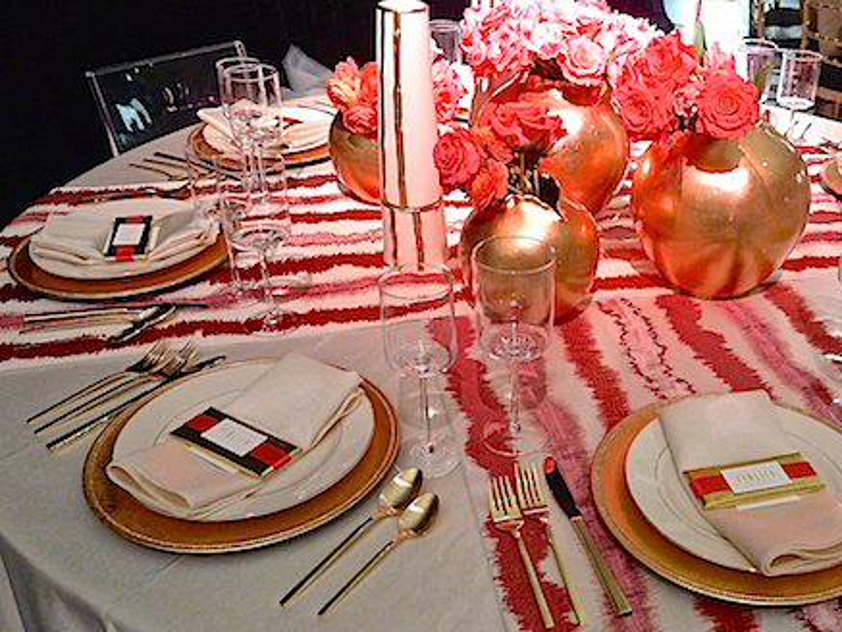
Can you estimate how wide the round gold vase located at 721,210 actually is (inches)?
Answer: The round gold vase located at 721,210: about 8.0 in.
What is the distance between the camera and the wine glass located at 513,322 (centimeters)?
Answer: Approximately 129.6 cm.
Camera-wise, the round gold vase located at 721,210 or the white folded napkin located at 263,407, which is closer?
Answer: Going with the white folded napkin.
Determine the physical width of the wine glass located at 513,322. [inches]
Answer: That'd be about 3.0 in.
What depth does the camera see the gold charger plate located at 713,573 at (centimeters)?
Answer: Its depth is about 113.4 cm.
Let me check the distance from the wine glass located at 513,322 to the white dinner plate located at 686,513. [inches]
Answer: I'd say 10.7 in.
